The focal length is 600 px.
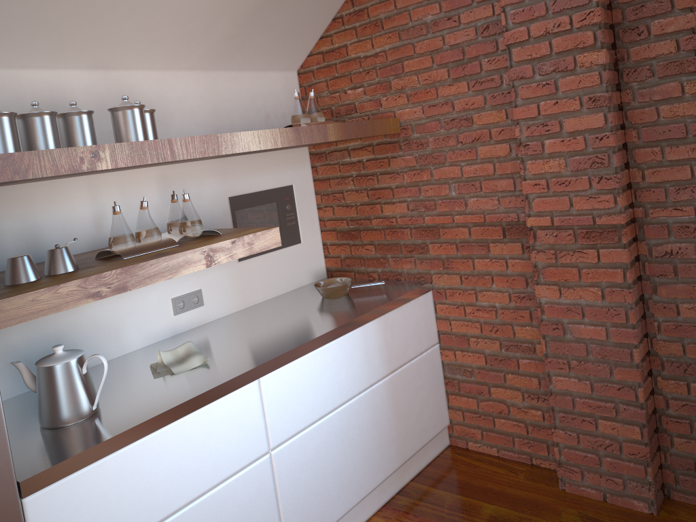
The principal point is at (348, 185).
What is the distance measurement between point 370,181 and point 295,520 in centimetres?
163

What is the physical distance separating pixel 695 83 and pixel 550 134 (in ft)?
1.74

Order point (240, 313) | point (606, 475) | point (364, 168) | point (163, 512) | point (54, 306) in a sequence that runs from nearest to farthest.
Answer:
1. point (54, 306)
2. point (163, 512)
3. point (606, 475)
4. point (240, 313)
5. point (364, 168)

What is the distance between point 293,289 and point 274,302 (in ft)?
0.82

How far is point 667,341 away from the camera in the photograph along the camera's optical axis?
7.75ft

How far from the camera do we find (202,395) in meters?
1.96

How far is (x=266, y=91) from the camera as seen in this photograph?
3231 mm

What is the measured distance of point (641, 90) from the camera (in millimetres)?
2295

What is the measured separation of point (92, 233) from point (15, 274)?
645 mm

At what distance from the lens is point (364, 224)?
3.26 metres

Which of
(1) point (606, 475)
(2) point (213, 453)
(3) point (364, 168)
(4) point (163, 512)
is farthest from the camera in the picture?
(3) point (364, 168)

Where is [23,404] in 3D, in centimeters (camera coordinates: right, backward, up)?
(-114, -209, -77)

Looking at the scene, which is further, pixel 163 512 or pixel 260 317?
pixel 260 317

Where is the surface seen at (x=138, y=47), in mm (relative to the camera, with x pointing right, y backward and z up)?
(-893, -2546, 590)

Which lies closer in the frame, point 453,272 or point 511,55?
point 511,55

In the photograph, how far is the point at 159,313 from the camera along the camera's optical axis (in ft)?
8.72

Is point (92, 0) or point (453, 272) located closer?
point (92, 0)

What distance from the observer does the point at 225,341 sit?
8.21ft

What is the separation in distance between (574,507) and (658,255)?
3.59ft

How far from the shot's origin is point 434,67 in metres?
2.87

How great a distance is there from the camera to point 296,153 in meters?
3.38

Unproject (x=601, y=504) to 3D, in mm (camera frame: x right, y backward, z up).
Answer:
(1043, -2457, -1310)

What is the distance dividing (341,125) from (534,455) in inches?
70.6
